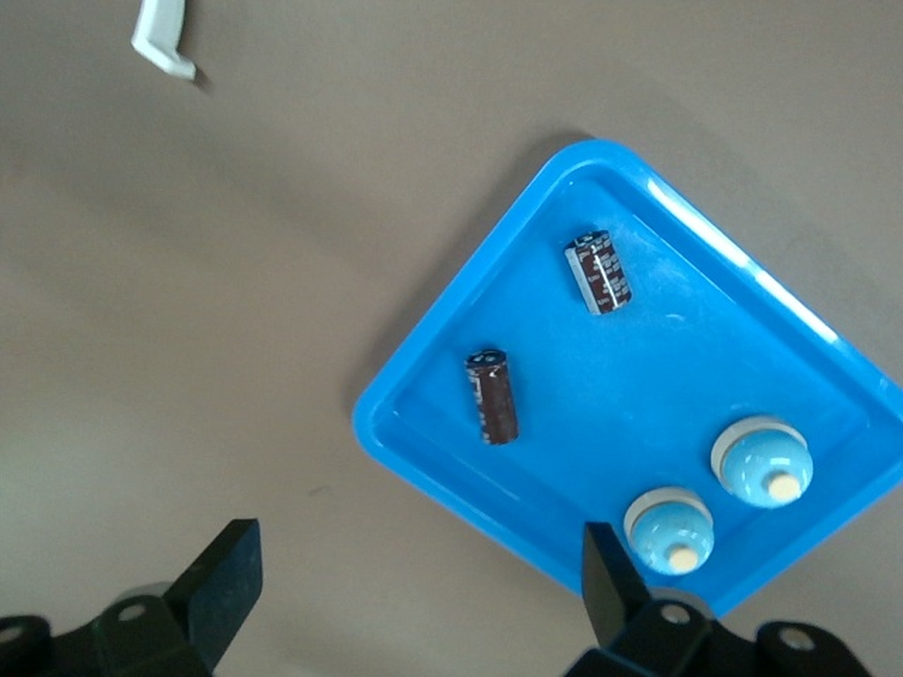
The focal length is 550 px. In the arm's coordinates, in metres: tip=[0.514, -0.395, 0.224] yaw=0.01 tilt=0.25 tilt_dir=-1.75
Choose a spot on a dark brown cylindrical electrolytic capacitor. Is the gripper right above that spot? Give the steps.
Dark brown cylindrical electrolytic capacitor: pixel (487, 366)
Going straight down, the gripper lands at: (456, 324)
Error right in the image ~ 0.022 m
Error up in the image ~ -0.020 m
Image right, in the arm's axes = (cos(yaw), sin(yaw)) = (cos(0.01), sin(0.01)) = (1.000, 0.010)
Image up, in the arm's axes = (-sin(yaw), cos(yaw)) = (-0.010, 1.000)
Move = error right * image right + error up * image up = 0.022 * (1.000, 0.010) + (-0.020) * (-0.010, 1.000) = (0.022, -0.020) m
Target = tip + move = (0.514, -0.395) + (0.022, -0.020) = (0.536, -0.415) m
Distance to move = sqrt(0.022**2 + (-0.020)**2) = 0.030 m
Lined up (within 0.02 m)? 0.030 >= 0.02, so no
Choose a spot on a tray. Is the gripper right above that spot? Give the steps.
Tray: pixel (628, 394)
Going straight down, the gripper lands at: (456, 324)
Error right in the image ~ 0.123 m
Error up in the image ~ -0.053 m
Image right, in the arm's axes = (cos(yaw), sin(yaw)) = (cos(0.01), sin(0.01)) = (1.000, 0.010)
Image up, in the arm's axes = (-sin(yaw), cos(yaw)) = (-0.010, 1.000)
Move = error right * image right + error up * image up = 0.123 * (1.000, 0.010) + (-0.053) * (-0.010, 1.000) = (0.124, -0.052) m
Target = tip + move = (0.514, -0.395) + (0.124, -0.052) = (0.638, -0.447) m
Distance to move = sqrt(0.124**2 + (-0.052)**2) = 0.134 m
Lined up (within 0.02 m)? 0.134 >= 0.02, so no
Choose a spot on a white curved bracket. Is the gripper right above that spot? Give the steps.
White curved bracket: pixel (158, 28)
Going straight down, the gripper lands at: (456, 324)
Error right in the image ~ -0.167 m
Error up in the image ~ 0.185 m
Image right, in the arm's axes = (cos(yaw), sin(yaw)) = (cos(0.01), sin(0.01)) = (1.000, 0.010)
Image up, in the arm's axes = (-sin(yaw), cos(yaw)) = (-0.010, 1.000)
Move = error right * image right + error up * image up = -0.167 * (1.000, 0.010) + 0.185 * (-0.010, 1.000) = (-0.169, 0.183) m
Target = tip + move = (0.514, -0.395) + (-0.169, 0.183) = (0.345, -0.212) m
Distance to move = sqrt((-0.169)**2 + 0.183**2) = 0.249 m
Lined up (within 0.02 m)? 0.249 >= 0.02, so no
